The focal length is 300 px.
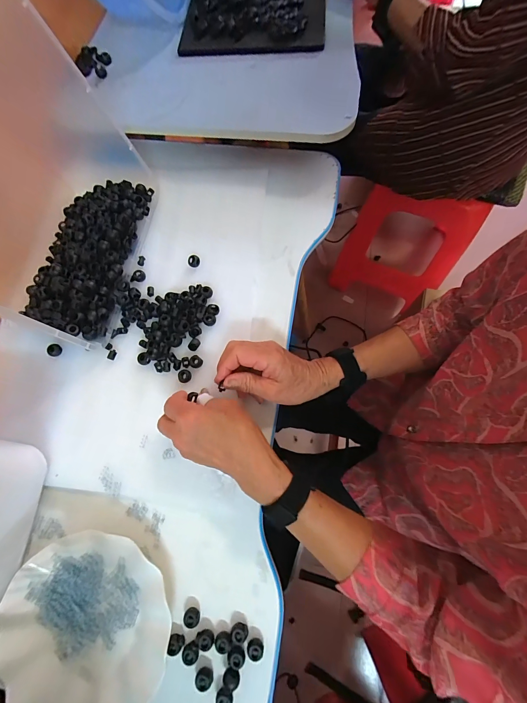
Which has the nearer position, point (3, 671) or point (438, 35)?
point (3, 671)

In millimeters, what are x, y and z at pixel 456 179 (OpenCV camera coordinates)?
(390, -346, 603)

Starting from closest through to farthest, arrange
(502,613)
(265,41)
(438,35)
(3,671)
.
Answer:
(502,613) < (3,671) < (438,35) < (265,41)

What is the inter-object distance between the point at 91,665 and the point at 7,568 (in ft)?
0.47

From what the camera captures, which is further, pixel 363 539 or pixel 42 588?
pixel 42 588

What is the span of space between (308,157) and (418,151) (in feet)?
0.87

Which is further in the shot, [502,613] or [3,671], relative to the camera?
[3,671]

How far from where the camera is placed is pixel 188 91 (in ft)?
1.86

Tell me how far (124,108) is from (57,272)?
359 millimetres

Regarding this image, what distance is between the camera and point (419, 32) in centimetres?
46.9

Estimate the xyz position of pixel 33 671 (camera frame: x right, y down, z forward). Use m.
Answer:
(-0.247, 0.344, 0.322)

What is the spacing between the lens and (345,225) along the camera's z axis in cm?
118.8

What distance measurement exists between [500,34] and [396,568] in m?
0.68

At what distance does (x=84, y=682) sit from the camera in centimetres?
32.0

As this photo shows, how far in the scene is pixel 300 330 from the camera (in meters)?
1.08

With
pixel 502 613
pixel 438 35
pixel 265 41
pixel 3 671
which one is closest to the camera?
pixel 502 613

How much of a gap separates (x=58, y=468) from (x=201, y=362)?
0.23m

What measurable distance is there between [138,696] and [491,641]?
1.115ft

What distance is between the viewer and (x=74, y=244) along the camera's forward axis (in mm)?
463

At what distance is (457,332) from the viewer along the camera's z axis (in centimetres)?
35.9

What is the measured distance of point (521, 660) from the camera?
0.19 metres

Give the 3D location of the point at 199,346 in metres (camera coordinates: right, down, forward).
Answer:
(-0.088, -0.007, 0.412)

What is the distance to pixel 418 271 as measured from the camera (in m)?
1.22
